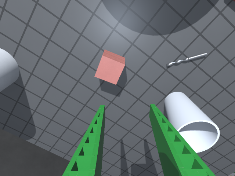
To land the fingertips on the cube, translate the gripper 2 centimetres left, 1 centimetre up and 11 centimetres forward.
To touch the drill bit, the robot must shift its gripper 12 centimetres right, 1 centimetre up and 14 centimetres forward.
Measured in the wrist cam image, the cup at (189, 114)'s vertical distance from the end effector's aim line is 5 centimetres down.
The axial distance from the jaws to the cup at (189, 114) is 6 centimetres.
